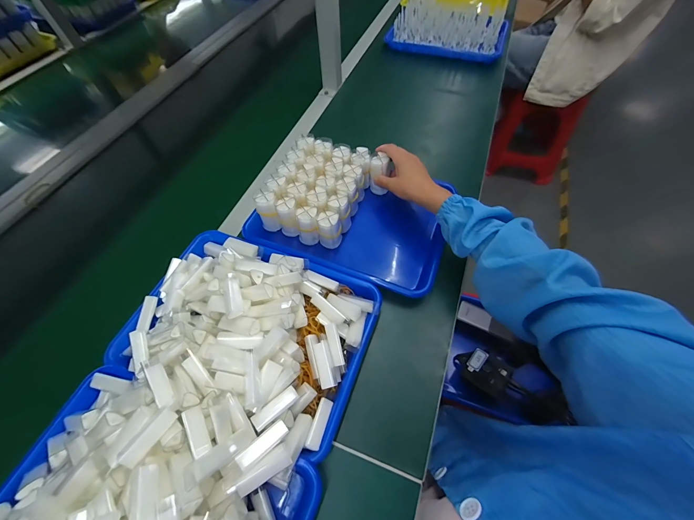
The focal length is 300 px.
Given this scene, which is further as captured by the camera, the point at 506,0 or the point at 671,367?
the point at 506,0

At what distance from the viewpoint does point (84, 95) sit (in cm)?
111.3

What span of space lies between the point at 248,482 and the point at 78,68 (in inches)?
57.76

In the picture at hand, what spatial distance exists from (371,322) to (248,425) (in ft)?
0.635

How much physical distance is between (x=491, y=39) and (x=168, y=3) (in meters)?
1.388

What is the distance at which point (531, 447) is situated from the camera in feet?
0.971

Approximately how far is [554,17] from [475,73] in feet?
3.281

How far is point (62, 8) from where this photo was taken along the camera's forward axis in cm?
98.9

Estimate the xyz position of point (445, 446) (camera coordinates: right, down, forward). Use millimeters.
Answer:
(147, 280, 443)

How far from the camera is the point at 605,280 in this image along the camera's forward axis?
154.4cm

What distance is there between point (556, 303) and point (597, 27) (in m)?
1.478

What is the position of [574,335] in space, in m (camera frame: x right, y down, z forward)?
(0.221, 0.073, 0.286)

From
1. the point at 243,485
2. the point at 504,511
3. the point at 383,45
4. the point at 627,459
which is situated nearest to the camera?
the point at 627,459

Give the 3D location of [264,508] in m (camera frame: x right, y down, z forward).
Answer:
(-0.089, 0.268, 0.318)

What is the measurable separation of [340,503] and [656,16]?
179.4 cm

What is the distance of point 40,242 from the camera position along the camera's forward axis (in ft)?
3.098

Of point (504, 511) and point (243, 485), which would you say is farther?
point (243, 485)

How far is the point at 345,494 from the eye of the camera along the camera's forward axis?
1.135 ft

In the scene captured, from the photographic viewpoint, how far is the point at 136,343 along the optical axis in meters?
0.363

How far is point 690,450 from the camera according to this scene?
181 mm

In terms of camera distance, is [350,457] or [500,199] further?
[500,199]

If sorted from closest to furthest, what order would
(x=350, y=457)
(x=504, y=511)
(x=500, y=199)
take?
1. (x=504, y=511)
2. (x=350, y=457)
3. (x=500, y=199)

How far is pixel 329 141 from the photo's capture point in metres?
0.562
